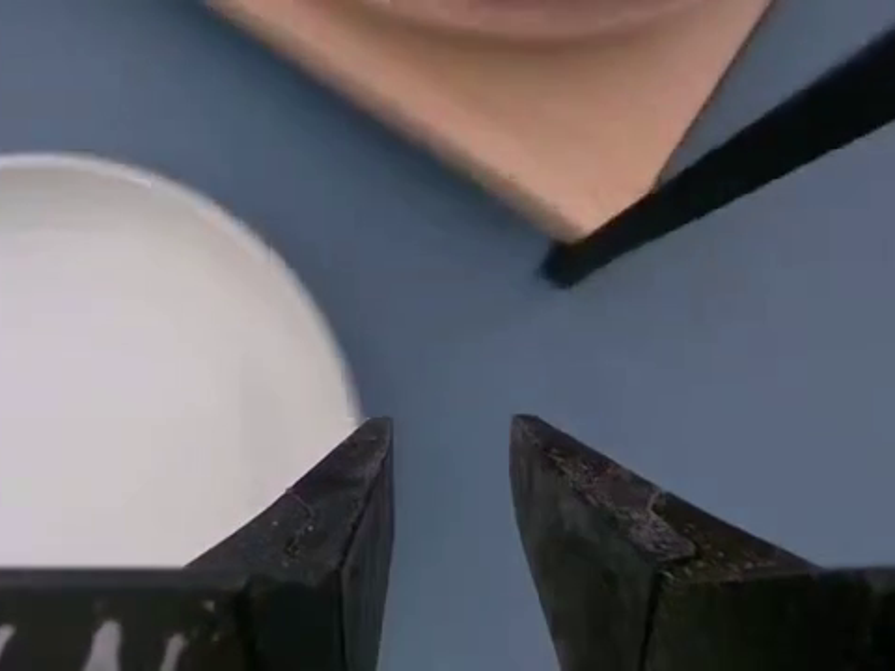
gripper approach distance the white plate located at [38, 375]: 0.08 metres
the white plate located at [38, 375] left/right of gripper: Left
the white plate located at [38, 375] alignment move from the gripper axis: 0.13 metres left, then 0.02 metres down
